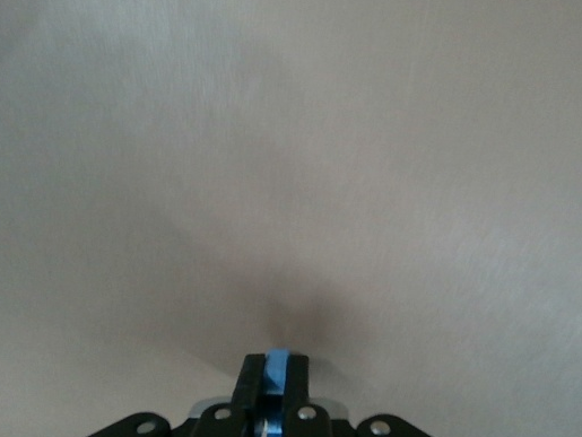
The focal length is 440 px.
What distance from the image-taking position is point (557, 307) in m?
0.156

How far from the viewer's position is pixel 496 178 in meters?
0.155

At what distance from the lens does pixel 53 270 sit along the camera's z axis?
0.559 feet

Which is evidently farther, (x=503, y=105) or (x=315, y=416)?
(x=503, y=105)

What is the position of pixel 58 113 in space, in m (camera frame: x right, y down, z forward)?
(-0.087, -0.039, 0.166)

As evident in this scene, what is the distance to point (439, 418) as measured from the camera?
16.3 cm

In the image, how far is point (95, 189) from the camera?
0.548 feet

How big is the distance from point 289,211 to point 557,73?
4.16 inches

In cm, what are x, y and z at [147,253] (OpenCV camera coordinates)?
(-5.4, 1.3, 16.7)

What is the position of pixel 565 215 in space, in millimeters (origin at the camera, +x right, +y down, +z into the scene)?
(99, -1, 153)

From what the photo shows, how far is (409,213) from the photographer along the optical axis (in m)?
0.158

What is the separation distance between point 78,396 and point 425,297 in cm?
14.1

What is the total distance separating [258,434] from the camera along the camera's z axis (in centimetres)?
13.3

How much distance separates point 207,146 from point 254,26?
4.6 centimetres

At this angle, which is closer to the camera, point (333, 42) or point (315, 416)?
point (315, 416)

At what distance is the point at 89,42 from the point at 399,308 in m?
0.151

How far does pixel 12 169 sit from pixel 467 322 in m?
0.181

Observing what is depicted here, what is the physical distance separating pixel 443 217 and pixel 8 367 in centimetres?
17.9

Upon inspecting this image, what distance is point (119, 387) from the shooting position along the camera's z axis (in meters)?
0.172

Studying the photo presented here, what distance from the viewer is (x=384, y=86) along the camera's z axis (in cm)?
15.6

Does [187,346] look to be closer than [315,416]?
No
